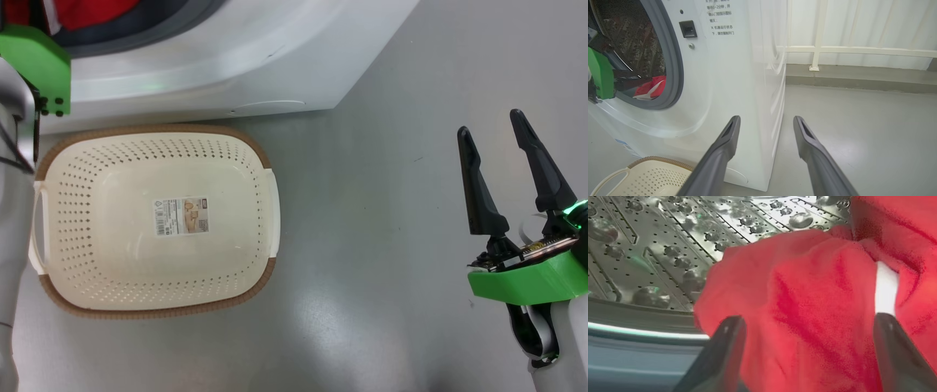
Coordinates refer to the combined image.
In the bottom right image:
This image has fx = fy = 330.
camera distance point x=644, y=346 minus point x=826, y=278 ... 2.5 cm.
camera distance point x=802, y=241 minus point x=852, y=345 ... 4.0 cm.
camera distance point x=886, y=262 minus point x=927, y=387 ... 5.6 cm.
point x=620, y=315 camera distance ... 17.6 cm.
real distance point x=620, y=315 to point x=852, y=345 ... 11.8 cm.
